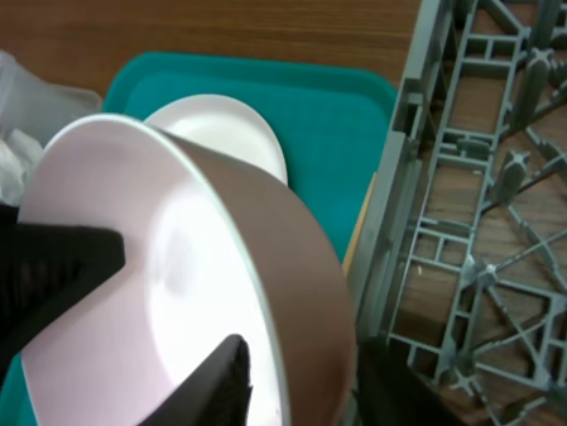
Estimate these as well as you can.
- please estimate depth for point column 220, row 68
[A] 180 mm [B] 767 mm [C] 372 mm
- C
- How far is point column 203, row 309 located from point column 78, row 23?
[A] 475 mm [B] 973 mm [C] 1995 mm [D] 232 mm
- A
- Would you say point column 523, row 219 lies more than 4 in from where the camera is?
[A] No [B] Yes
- B
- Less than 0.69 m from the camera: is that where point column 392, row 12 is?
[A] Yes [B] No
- A
